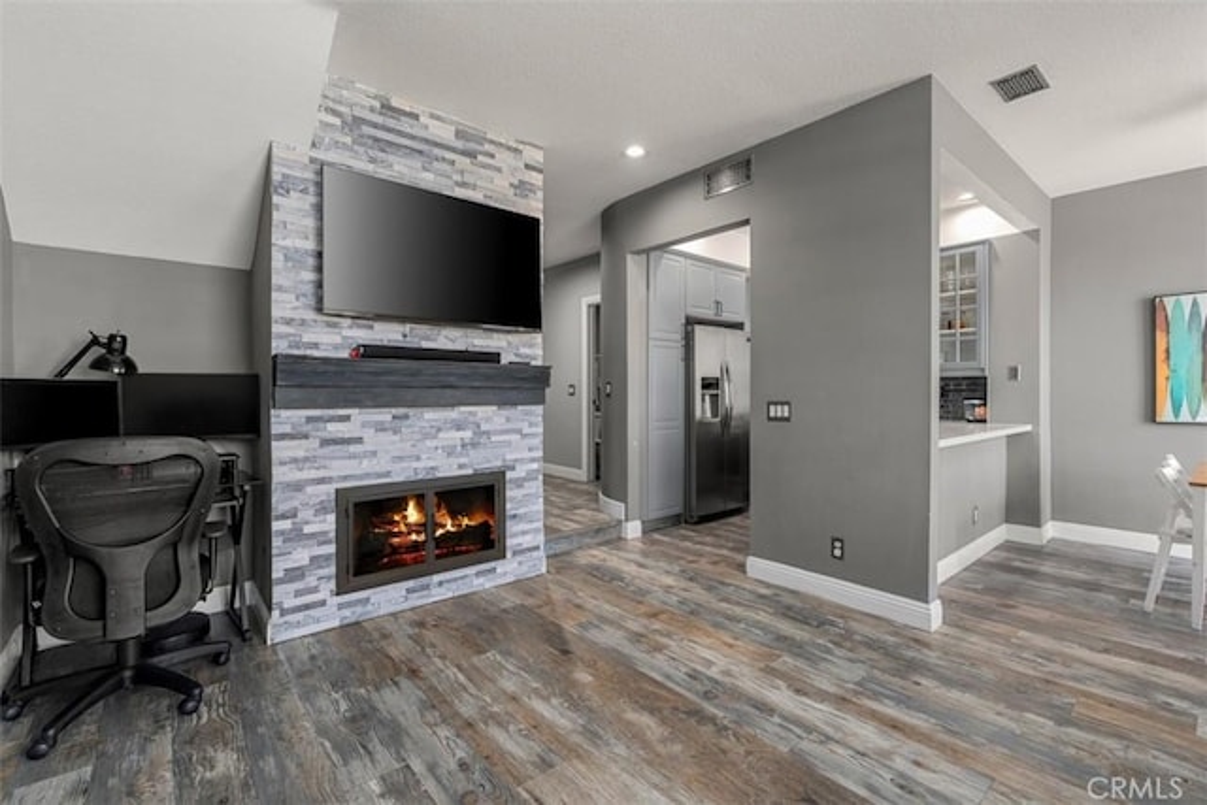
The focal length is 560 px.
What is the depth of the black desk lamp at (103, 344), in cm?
263.7
